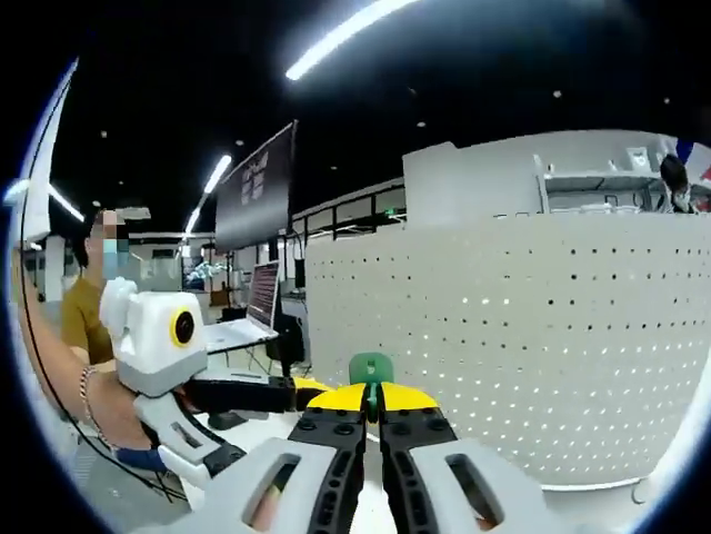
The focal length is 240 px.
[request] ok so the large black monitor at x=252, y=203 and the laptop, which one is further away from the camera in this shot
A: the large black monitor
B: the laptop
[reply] B
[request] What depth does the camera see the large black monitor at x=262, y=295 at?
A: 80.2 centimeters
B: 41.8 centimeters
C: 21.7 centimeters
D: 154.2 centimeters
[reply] A
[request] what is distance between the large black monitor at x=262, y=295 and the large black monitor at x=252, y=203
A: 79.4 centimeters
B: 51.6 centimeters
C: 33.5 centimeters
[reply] C
